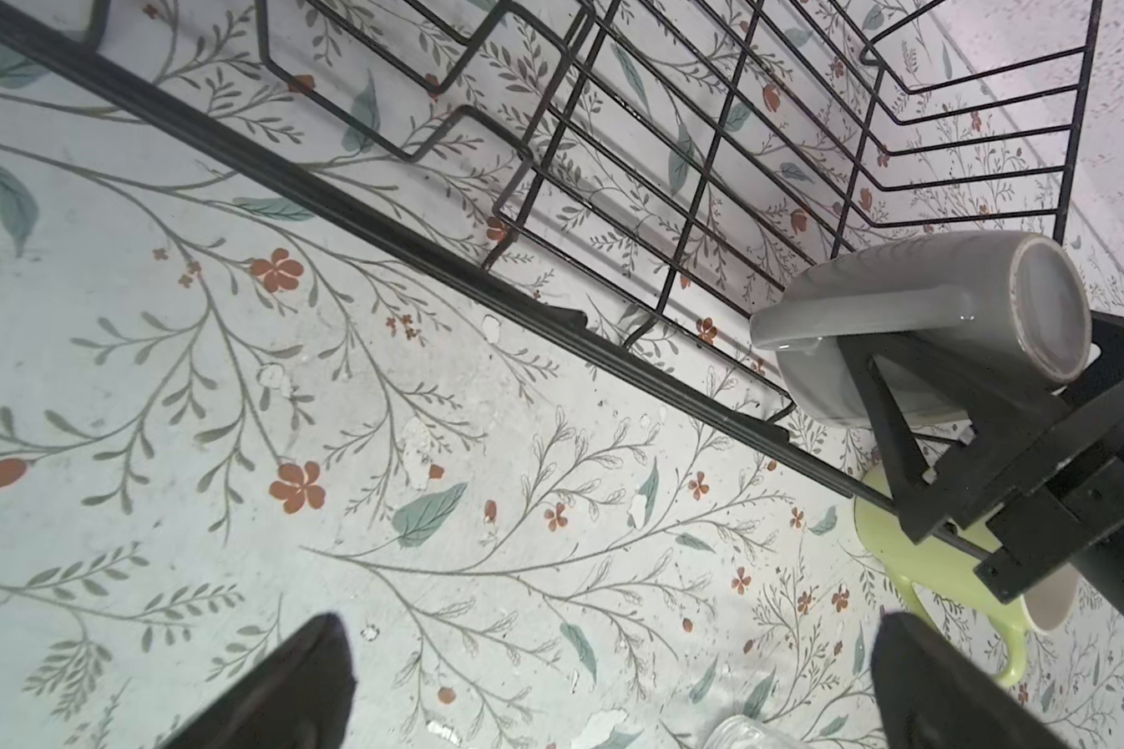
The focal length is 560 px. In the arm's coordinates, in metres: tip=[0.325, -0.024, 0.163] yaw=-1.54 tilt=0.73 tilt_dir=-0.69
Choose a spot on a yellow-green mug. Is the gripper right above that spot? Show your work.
Yellow-green mug: pixel (931, 565)
Spot straight below the gripper: (412, 480)
Offset right in the image ~ 0.286 m
Offset up in the image ~ -0.068 m
Image right, in the arm's axes = (cos(yaw), sin(yaw)) = (cos(-1.54), sin(-1.54)) = (0.031, -1.000)
Image up, in the arm's axes = (-sin(yaw), cos(yaw)) = (1.000, 0.031)
Move = offset right * image right + offset up * image up = 0.286 * (0.031, -1.000) + (-0.068) * (1.000, 0.031) = (-0.059, -0.288) m
Target = tip + move = (0.325, -0.024) + (-0.059, -0.288) = (0.266, -0.312) m
Length of the move = sqrt((-0.059)**2 + (-0.288)**2) = 0.294 m
Lined up (within 0.02 m)? 0.294 >= 0.02, so no
